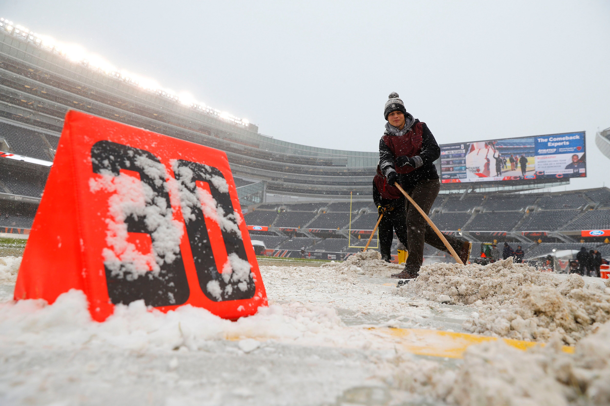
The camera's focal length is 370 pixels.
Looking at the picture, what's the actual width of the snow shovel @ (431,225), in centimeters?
48.8
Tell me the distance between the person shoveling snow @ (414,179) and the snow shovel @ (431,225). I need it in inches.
17.4
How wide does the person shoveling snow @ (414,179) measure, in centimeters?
45.6
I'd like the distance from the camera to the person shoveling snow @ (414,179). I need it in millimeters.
3376
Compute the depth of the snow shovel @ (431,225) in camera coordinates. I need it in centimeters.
333.0
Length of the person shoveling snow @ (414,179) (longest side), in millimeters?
1689
